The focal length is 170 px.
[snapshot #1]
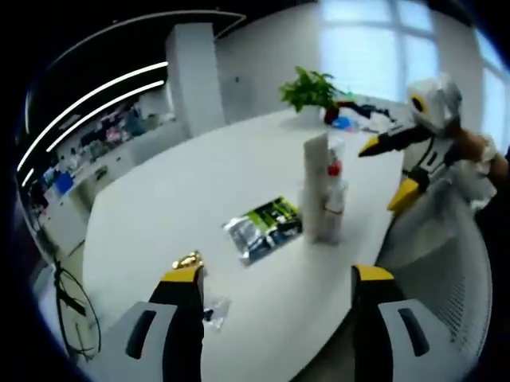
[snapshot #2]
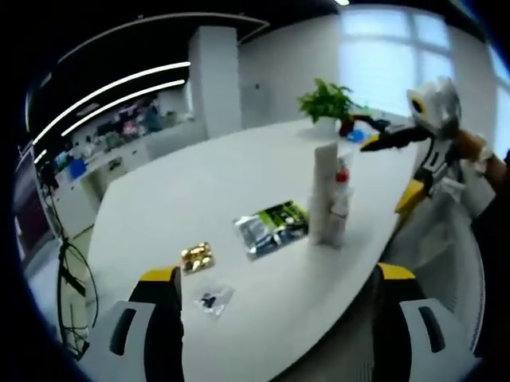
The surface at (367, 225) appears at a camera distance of 0.334 m.
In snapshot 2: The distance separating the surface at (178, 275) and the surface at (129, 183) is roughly 0.848 m.
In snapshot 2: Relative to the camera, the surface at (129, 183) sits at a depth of 0.617 m.
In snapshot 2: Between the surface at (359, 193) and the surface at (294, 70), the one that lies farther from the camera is the surface at (294, 70).
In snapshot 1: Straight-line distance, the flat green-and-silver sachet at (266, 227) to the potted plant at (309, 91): 0.848 m.
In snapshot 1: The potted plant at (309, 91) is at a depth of 0.820 m.
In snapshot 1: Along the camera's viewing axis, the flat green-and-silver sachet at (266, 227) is 0.331 m out.
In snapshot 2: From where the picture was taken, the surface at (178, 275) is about 0.088 m away.
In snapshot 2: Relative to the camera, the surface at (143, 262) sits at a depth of 0.268 m.
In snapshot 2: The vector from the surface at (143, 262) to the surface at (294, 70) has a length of 2.931 m.
